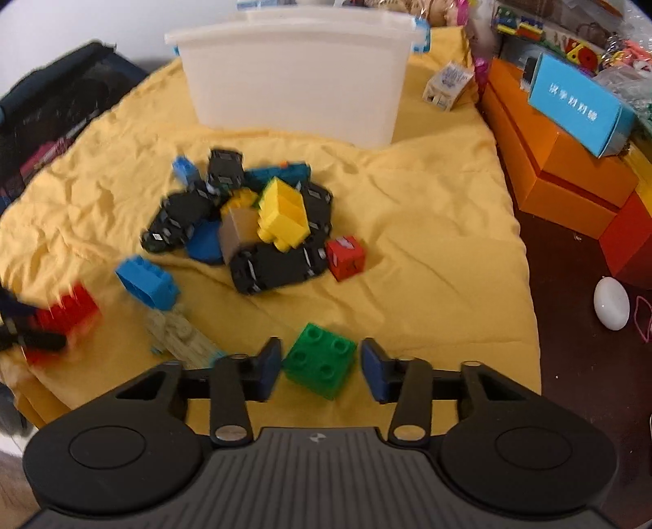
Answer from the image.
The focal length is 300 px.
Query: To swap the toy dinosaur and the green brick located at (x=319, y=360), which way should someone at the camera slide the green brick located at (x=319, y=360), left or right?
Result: left
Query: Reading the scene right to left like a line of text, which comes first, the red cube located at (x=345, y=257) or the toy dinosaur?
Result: the red cube
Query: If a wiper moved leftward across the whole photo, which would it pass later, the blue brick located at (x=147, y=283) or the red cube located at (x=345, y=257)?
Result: the blue brick
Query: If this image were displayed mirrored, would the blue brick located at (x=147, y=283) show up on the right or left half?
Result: right
